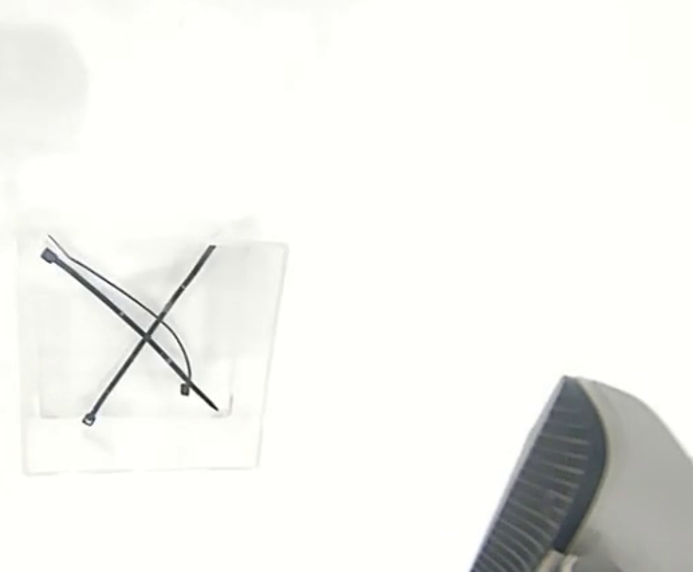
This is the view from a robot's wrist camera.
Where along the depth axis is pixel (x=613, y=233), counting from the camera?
12.5 in
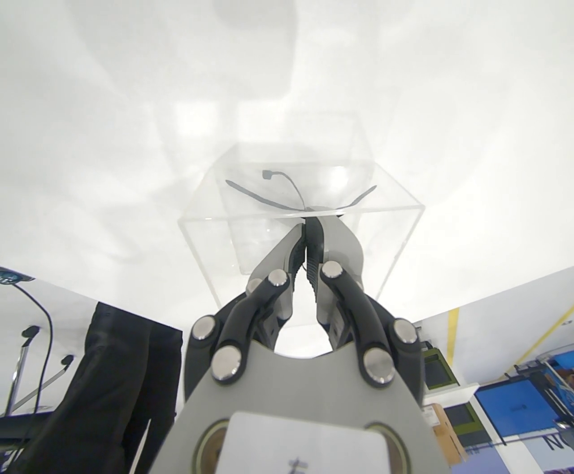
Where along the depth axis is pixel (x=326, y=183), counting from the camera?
4.6 in
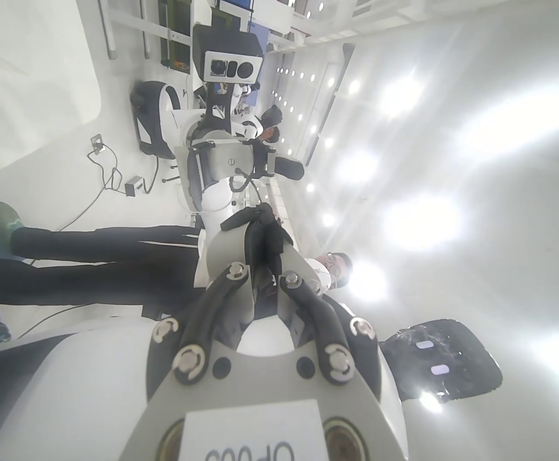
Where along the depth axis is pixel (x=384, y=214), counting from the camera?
162.7 in
